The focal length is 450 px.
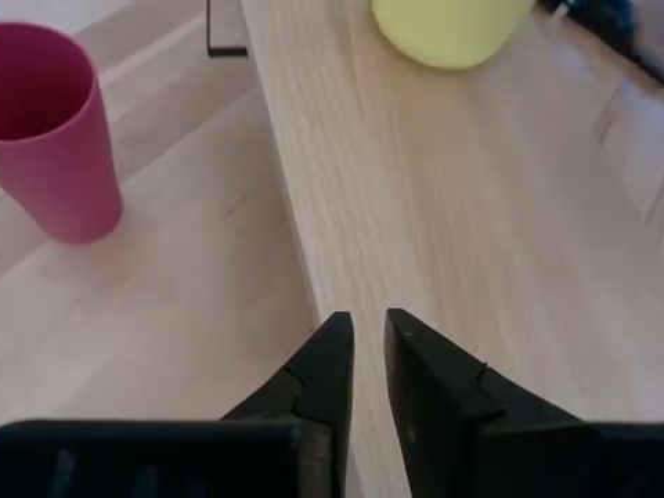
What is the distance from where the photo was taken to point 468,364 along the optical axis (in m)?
0.074

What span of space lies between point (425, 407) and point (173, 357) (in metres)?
0.280

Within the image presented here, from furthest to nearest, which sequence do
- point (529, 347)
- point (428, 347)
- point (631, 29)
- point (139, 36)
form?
point (631, 29) > point (139, 36) > point (529, 347) > point (428, 347)

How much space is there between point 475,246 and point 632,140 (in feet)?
1.374

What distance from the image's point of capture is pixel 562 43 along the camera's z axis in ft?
1.814

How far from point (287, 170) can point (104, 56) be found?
28.7cm

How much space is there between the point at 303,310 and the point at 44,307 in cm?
18.1

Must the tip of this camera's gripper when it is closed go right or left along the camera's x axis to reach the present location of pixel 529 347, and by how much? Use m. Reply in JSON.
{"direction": "right", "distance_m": 0.083}

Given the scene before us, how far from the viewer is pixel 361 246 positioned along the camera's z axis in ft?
0.673

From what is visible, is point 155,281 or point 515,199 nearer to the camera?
point 515,199

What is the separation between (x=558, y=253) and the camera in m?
0.231

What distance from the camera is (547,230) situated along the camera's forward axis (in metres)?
0.236

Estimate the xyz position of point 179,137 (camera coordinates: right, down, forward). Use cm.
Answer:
(-13.0, -9.5, 37.7)

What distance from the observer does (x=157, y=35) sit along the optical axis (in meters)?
0.413

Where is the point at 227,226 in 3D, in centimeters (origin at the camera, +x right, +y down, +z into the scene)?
(-8.4, -1.8, 35.5)

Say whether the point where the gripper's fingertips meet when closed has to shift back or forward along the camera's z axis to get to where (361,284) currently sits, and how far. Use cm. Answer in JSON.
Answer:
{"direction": "forward", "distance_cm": 8.8}

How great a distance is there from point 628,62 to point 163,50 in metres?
0.551

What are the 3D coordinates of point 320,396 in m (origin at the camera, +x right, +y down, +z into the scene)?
(-0.002, 0.021, 0.064)

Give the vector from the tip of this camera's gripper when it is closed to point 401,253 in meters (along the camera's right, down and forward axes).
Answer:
(0.026, -0.018, 0.099)

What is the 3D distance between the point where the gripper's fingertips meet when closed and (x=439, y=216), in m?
0.127

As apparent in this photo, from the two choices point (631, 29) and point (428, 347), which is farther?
point (631, 29)

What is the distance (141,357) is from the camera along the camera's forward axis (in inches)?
11.88

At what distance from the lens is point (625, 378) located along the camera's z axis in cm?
21.0

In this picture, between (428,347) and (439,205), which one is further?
(439,205)

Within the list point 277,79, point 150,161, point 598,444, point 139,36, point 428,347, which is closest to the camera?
point 598,444

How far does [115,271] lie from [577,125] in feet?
1.060

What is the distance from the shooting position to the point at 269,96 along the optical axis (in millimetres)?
228
